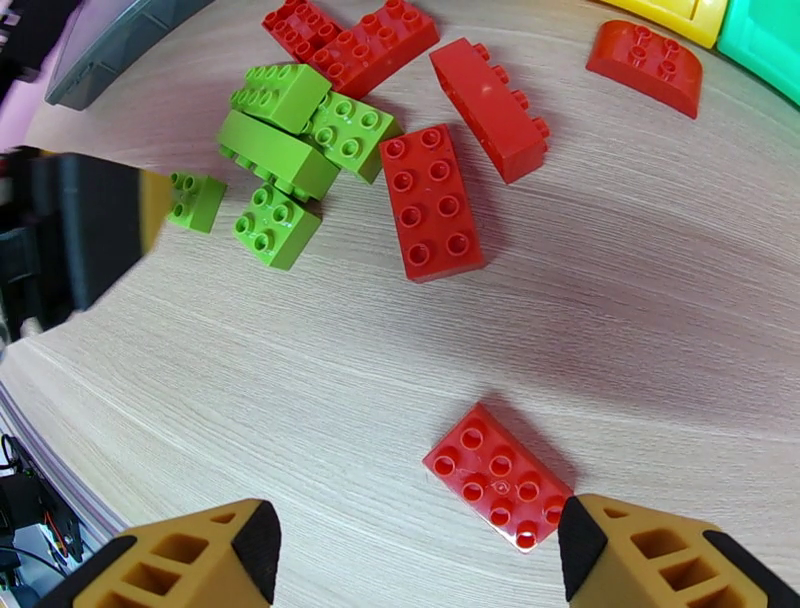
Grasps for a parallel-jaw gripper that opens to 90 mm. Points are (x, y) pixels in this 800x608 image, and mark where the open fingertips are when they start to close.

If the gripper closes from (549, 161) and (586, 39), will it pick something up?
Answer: No

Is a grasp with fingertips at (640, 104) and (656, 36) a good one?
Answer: Yes

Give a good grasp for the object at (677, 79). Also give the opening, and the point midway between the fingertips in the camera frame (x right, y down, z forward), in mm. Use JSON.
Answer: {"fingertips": [[669, 133], [686, 41]], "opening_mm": 72, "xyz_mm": [136, -118, 153]}

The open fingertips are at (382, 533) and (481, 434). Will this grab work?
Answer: No

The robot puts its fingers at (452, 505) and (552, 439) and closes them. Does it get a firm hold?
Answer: Yes

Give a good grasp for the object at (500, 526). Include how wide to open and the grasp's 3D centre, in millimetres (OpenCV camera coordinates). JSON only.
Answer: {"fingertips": [[460, 514], [547, 432]], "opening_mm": 54, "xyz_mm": [40, 70, 170]}

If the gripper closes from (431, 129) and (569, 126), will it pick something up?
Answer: No

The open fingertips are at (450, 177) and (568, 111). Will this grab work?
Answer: Yes

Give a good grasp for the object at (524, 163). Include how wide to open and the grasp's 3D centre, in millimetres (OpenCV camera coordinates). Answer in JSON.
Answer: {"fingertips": [[448, 138], [536, 93]], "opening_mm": 48, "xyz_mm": [37, -92, 175]}

